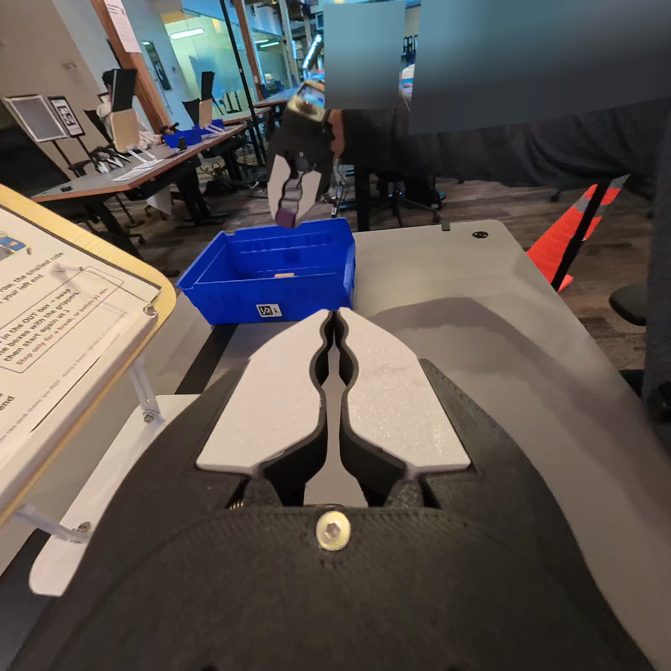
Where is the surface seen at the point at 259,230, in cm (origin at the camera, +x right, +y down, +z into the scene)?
(-16.5, -22.7, 60.9)

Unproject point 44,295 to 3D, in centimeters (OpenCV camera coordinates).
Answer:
(-26.2, -3.6, 25.3)

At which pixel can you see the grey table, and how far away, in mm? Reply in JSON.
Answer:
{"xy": [454, 290], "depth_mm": 521}

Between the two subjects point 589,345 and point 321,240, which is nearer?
point 589,345

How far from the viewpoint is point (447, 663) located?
0.036 meters

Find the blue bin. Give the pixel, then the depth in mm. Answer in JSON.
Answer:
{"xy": [232, 301], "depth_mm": 493}

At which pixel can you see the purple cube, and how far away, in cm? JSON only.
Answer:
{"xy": [285, 217], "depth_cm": 44.8}

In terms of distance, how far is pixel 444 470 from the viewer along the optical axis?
0.062 meters

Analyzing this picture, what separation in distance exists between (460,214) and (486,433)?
2.775m

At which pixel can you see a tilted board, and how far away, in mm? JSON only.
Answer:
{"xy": [72, 308], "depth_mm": 260}

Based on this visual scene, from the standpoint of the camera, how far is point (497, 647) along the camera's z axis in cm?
3.8

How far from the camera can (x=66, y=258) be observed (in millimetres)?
283

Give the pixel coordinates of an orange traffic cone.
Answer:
[566, 236]

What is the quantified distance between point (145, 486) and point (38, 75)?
8096 millimetres

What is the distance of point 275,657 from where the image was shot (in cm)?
3.7

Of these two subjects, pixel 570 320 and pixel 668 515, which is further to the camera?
pixel 570 320

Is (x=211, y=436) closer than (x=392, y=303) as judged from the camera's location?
Yes

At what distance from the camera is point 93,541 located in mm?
51

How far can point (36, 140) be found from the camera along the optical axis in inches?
98.45

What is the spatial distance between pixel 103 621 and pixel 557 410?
0.419 meters

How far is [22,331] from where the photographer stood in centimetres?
23.0

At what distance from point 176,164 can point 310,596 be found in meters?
3.057
